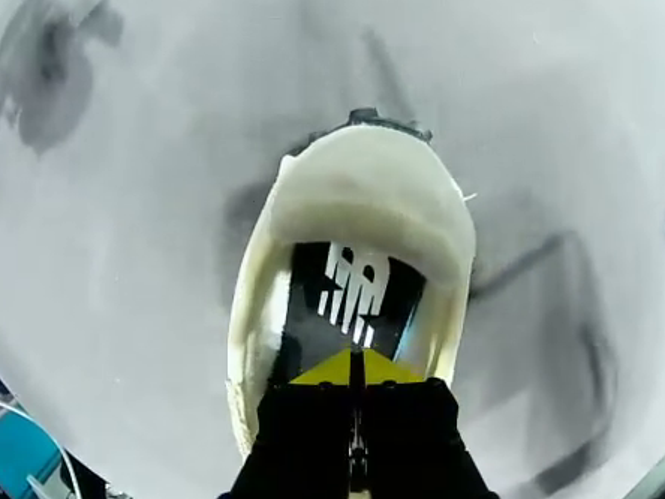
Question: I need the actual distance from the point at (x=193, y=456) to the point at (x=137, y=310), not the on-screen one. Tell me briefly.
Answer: I get 147 millimeters.

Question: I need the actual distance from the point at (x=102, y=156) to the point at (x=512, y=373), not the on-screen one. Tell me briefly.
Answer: I get 325 millimeters.

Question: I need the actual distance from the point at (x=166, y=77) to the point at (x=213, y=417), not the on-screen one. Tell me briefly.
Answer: I get 239 millimeters.

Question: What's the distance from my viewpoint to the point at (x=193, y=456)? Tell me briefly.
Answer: Its depth is about 224 millimeters.

